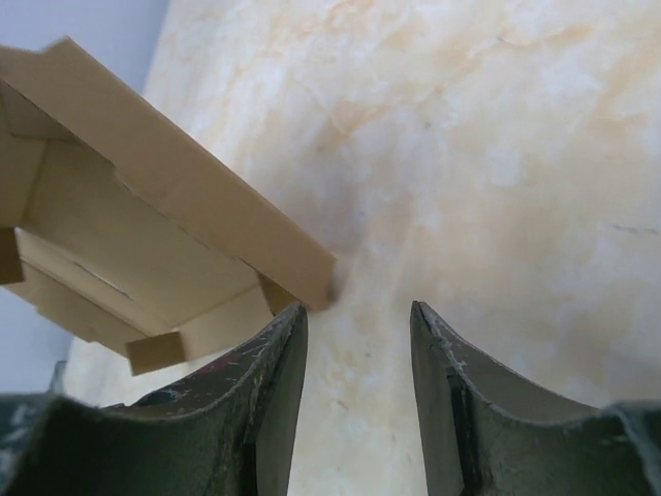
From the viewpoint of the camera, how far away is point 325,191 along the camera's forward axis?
260mm

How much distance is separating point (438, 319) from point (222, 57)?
415mm

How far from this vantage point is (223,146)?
0.402 m

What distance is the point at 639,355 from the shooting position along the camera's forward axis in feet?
0.386

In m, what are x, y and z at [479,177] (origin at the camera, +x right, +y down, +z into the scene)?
(0.060, -0.028, 0.175)

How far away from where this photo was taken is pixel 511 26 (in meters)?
0.177

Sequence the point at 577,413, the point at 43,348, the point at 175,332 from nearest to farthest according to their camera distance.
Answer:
the point at 577,413, the point at 175,332, the point at 43,348

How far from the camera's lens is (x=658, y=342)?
0.115 meters

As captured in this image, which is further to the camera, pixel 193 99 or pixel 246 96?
pixel 193 99

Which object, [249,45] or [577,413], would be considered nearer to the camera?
[577,413]

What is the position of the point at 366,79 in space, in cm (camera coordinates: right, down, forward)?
(2.1, -9.5, 25.1)

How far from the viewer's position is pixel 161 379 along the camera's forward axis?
0.408 metres

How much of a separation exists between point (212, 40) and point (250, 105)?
0.172m

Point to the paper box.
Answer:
(139,207)

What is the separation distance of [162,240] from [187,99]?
293 millimetres

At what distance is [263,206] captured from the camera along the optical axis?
0.665 feet

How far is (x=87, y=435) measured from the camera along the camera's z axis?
37 millimetres
